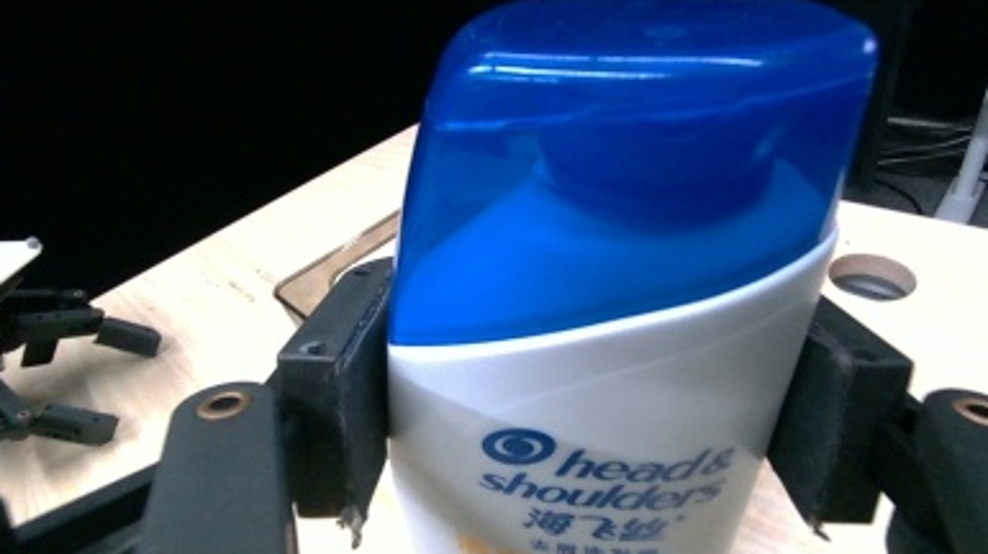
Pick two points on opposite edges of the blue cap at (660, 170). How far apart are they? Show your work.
Real size: about 4.7 cm
Edge pixels: (411, 170), (845, 170)
Size in pixels = 845 - 411 = 434 px
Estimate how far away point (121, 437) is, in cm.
36.9
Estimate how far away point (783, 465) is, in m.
0.08
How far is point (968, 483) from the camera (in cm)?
5.3
